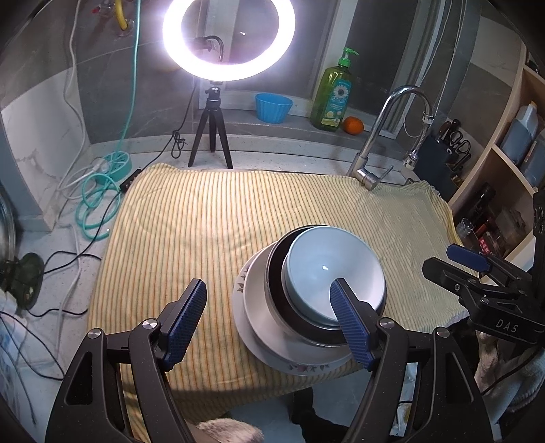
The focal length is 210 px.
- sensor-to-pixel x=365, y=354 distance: 7cm
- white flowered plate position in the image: x=252, y=327
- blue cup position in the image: x=273, y=107
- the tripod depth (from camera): 51cm
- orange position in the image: x=353, y=125
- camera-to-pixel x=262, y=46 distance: 31cm
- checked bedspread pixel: checked bedspread not visible
